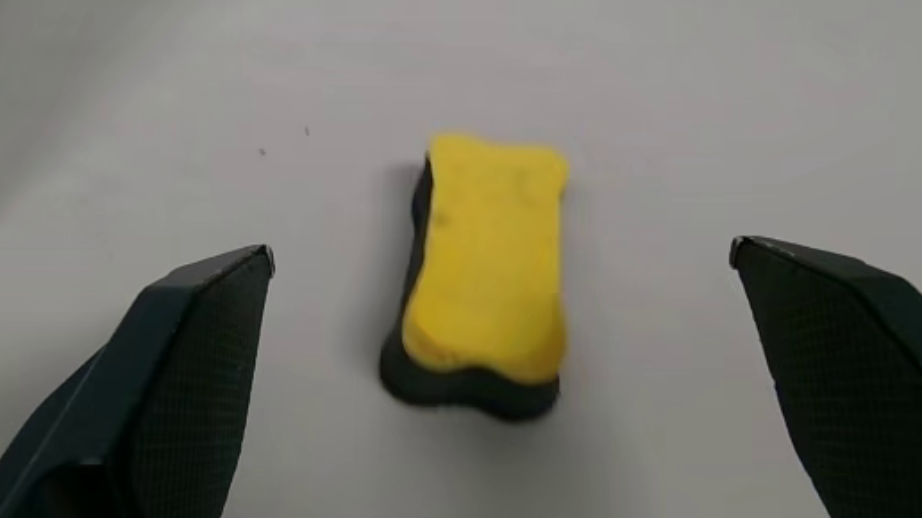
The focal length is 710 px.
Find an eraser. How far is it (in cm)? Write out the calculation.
Pixel: (481, 281)
Endpoints: (409, 264), (559, 289)
Size in the image = sqrt((559 - 409)^2 + (289 - 264)^2) = 152 px
Real size ≈ 3.2 cm
Depth = focal length * real size / size in the image = 710 * 3.2 / 152 = 14.9 cm
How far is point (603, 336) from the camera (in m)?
0.154
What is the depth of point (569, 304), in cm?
16.0
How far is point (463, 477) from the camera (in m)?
0.129
